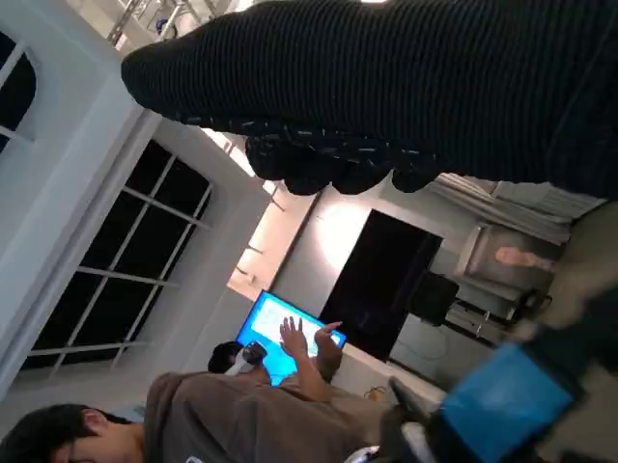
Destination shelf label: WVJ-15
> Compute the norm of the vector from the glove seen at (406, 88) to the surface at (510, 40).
~1.6 centimeters
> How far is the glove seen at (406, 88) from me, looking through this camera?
~6.3 centimeters
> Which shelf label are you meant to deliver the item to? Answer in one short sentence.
The item should go to the shelf labelled WVJ-15.
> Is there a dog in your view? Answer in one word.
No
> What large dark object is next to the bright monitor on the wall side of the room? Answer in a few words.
A large black panel, like a switched-off screen
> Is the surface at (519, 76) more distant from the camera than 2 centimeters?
yes
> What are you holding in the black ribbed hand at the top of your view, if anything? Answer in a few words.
Nothing that can be seen
